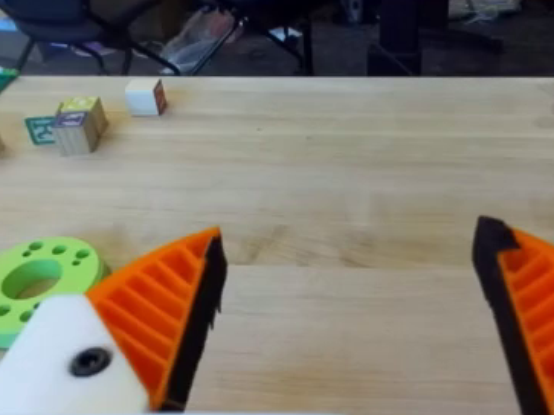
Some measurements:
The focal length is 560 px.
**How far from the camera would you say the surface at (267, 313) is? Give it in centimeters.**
around 45.7 centimeters

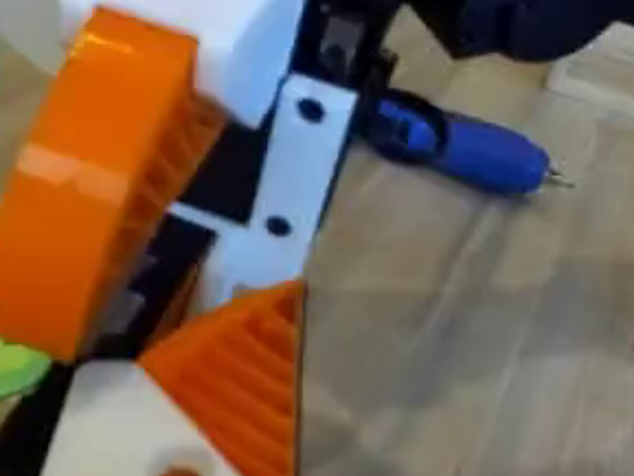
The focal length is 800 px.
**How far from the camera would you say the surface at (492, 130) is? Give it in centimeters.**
around 60.1 centimeters

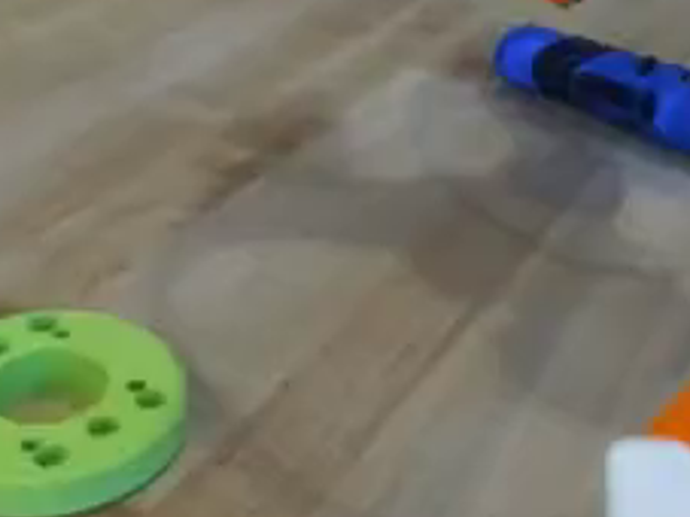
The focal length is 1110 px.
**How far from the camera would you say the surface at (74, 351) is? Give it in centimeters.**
around 41.1 centimeters

